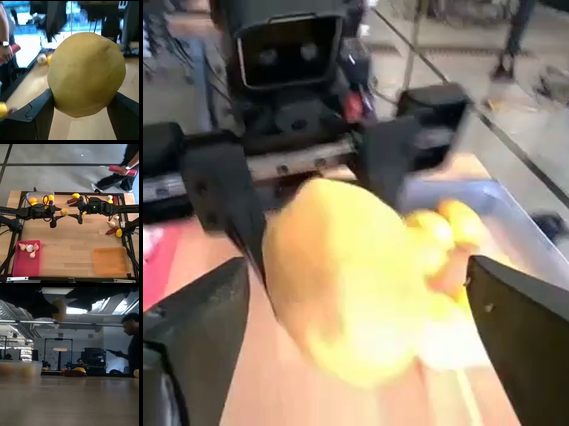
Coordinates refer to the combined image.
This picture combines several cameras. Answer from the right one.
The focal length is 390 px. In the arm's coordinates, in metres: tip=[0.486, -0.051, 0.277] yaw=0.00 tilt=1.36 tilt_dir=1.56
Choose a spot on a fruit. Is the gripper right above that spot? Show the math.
Fruit: pixel (348, 290)
Going straight down, the gripper lands at: (353, 292)
Error right in the picture ≈ -0.001 m
Error up in the picture ≈ 0.001 m
Picture right, in the arm's axes = (cos(yaw), sin(yaw)) = (cos(0.00), sin(0.00)) = (1.000, 0.000)
Picture up, in the arm's axes = (-sin(yaw), cos(yaw)) = (0.000, 1.000)
Move = error right × picture right + error up × picture up = -0.001 × (1.000, 0.000) + 0.001 × (0.000, 1.000) = (-0.001, 0.001) m
Goal = tip + move = (0.486, -0.051) + (-0.001, 0.001) = (0.485, -0.050) m
Distance to move = √((-0.001)² + 0.001²) = 0.001 m
Lined up (within 0.02 m)? 0.001 < 0.02, so yes
